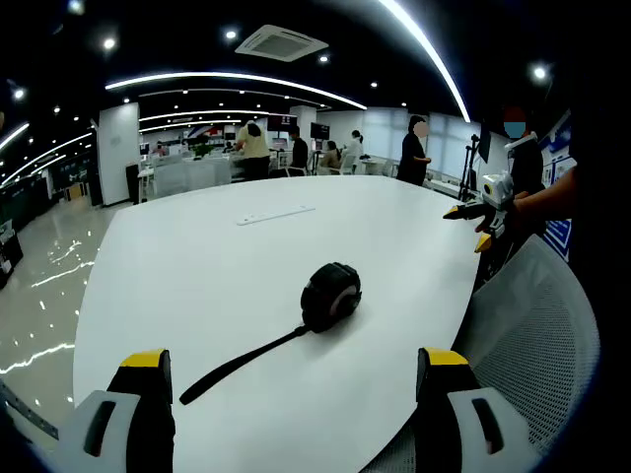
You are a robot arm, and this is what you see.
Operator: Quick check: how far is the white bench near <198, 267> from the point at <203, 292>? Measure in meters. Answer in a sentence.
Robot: distance from the white bench near <198, 267> to the point at <203, 292> is roughly 0.083 meters
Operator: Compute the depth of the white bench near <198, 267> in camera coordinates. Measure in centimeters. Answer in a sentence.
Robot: Seen from the camera, the white bench near <198, 267> lies at a depth of 38.8 centimeters.
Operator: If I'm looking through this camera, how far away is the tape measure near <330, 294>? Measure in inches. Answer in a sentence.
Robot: The camera is separated from the tape measure near <330, 294> by 9.8 inches.
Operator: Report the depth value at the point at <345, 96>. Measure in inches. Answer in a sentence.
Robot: The point at <345, 96> sits 196.2 inches from the camera.
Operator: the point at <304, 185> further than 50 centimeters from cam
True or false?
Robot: True.
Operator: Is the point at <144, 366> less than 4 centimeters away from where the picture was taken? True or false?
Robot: False.
